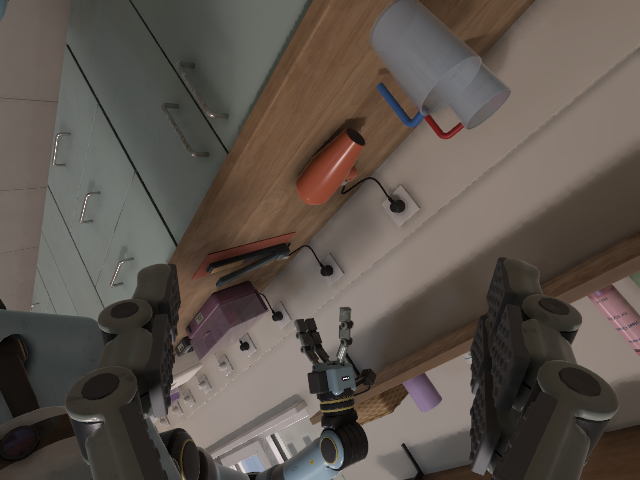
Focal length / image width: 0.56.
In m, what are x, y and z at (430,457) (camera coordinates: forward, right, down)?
(1.141, 0.344, 0.677)

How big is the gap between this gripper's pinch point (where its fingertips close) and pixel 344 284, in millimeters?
1054

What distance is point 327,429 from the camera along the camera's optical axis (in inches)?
25.10

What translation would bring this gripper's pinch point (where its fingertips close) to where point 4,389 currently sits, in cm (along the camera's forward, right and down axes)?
(18.9, -29.1, 11.4)

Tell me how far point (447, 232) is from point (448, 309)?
0.215 meters

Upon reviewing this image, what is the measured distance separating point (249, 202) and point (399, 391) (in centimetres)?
69.2

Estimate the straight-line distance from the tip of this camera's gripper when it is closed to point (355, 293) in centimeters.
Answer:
107.8

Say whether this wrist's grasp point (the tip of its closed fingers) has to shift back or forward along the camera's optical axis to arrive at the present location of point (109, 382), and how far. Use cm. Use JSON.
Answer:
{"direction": "back", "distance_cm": 5.7}

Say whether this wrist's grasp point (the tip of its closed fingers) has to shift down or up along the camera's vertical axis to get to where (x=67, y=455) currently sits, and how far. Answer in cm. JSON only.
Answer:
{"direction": "down", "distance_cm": 14.4}

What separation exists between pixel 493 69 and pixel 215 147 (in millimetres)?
616

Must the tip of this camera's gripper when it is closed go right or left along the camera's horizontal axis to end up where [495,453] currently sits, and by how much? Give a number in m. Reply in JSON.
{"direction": "right", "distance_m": 0.045}

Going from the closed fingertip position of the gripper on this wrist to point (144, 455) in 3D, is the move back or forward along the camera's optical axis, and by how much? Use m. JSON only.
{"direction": "back", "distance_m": 0.071}

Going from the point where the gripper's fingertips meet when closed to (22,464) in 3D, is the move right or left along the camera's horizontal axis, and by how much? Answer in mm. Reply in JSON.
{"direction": "left", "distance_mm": 220}

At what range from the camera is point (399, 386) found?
41.58 inches

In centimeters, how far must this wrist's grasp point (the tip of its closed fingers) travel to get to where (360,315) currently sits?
109.7

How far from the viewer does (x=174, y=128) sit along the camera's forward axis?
689 mm

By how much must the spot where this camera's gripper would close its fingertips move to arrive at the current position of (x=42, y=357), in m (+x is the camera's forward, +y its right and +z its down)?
(0.245, -0.298, 0.103)

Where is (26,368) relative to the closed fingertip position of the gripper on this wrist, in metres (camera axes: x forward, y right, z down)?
(0.228, -0.302, 0.109)

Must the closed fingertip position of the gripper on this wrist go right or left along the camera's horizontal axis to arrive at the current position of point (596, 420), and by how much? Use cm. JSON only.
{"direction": "right", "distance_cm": 5.2}

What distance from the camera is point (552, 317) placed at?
0.329 ft
